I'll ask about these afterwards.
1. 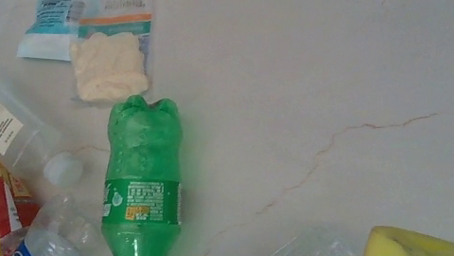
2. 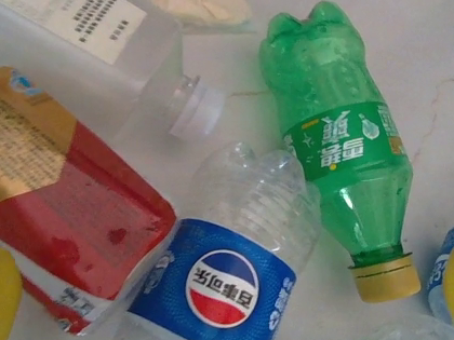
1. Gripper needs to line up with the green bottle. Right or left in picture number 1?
Left
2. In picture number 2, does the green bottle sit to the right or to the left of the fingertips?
Right
